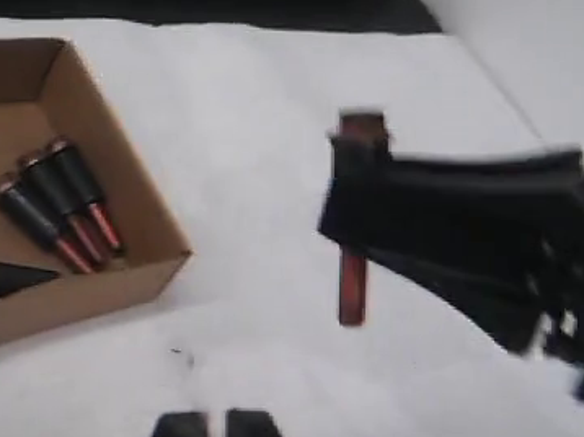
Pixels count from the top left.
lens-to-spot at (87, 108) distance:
0.44 m
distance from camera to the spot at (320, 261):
0.52 m
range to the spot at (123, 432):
0.38 m
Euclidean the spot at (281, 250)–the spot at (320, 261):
0.03 m
